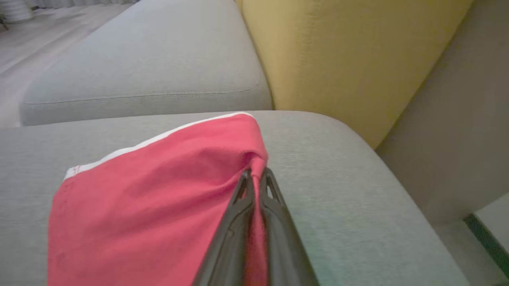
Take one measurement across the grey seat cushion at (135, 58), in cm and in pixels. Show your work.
Actual span ≈ 49.3 cm
Edge pixels: (54, 64), (255, 51)
Apparent span = √((255 - 54)² + (64 - 51)²) = 201 px
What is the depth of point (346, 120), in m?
0.443
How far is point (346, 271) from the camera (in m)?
0.153
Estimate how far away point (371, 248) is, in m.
0.169
